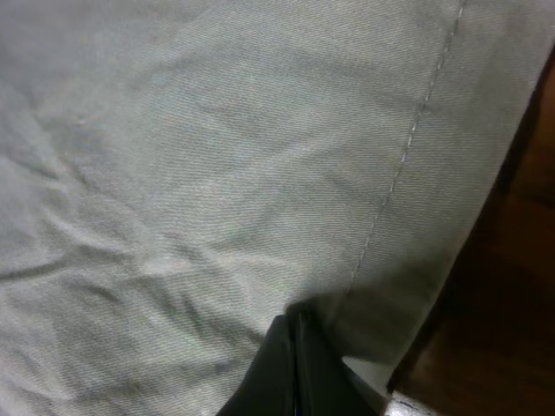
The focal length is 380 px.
**Question:** Which is closer to the camera if you compare the point at (365, 299) and the point at (282, 369)?
**Answer:** The point at (282, 369).

**Question:** Which is closer to the camera if you compare the point at (402, 52) and the point at (14, 57)?
**Answer:** The point at (402, 52).

**Question:** Which is closer to the camera if you compare the point at (10, 374) and the point at (396, 104)?
**Answer:** The point at (396, 104).

**Question:** What's the distance from my viewpoint to the point at (519, 110) in m?
**Answer:** 0.072 metres.

**Question:** What is the distance between the point at (14, 57) and the point at (519, 110), measured point to point in m?
**Answer:** 0.194 metres.

**Question:** What's the length of the vector from the point at (402, 52) to the point at (396, 104) in m?
**Answer:** 0.012 metres.

**Question:** What's the distance between the point at (282, 369) and the point at (10, 374) in m?
**Answer:** 0.142 metres.

